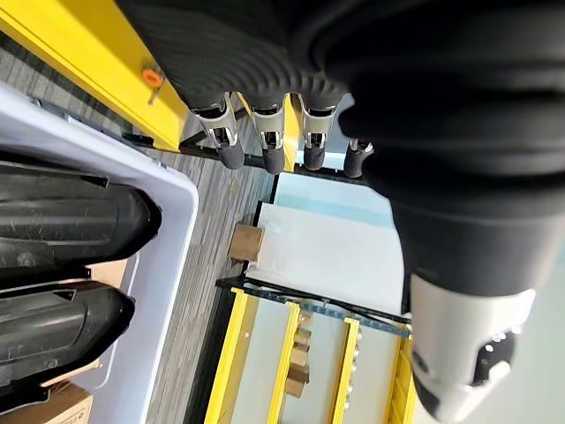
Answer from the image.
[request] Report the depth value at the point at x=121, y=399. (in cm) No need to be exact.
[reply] 49 centimetres.
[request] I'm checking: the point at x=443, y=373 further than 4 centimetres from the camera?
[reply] Yep.
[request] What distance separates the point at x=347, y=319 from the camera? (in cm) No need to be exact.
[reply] 157 centimetres.
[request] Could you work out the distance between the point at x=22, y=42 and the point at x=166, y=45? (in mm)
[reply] 627 millimetres.
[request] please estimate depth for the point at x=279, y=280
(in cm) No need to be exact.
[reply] 169 centimetres.
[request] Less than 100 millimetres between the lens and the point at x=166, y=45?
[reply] Yep.
